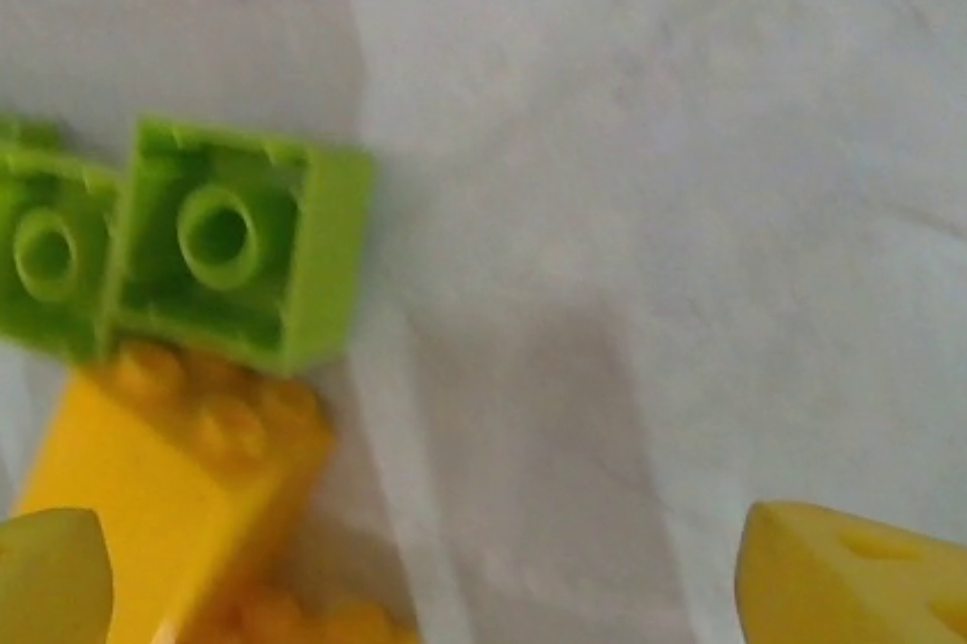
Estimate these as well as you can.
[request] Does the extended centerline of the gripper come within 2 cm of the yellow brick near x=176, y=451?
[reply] no
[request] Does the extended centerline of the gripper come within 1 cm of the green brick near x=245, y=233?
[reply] no
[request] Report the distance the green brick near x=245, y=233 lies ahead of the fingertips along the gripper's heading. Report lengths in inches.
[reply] 2.0 in in the pointing direction.
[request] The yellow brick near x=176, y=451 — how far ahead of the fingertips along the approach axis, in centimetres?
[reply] Estimated 2.9 cm.
